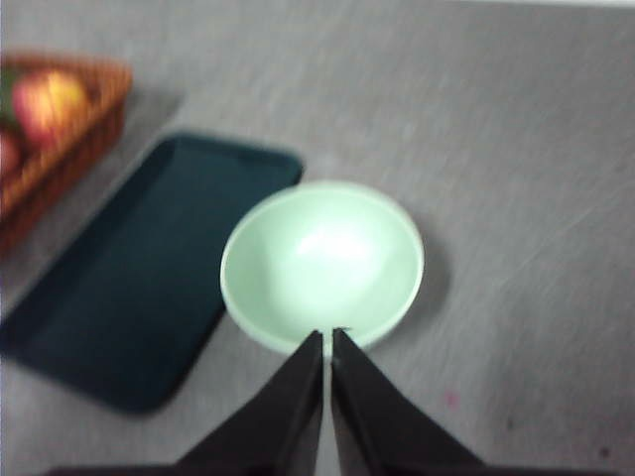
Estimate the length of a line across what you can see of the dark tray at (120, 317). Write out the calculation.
Real size ≈ 25.6 cm
Edges: (72, 386), (217, 140)
Size in pixels = √((217 - 72)² + (386 - 140)²) = 286 px
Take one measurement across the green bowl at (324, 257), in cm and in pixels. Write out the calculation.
Real size ≈ 13.8 cm
Edges: (221, 267), (423, 267)
Size in pixels = 423 - 221 = 202 px
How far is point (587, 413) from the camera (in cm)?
28.0
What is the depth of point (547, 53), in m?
0.497
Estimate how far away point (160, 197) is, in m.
0.422
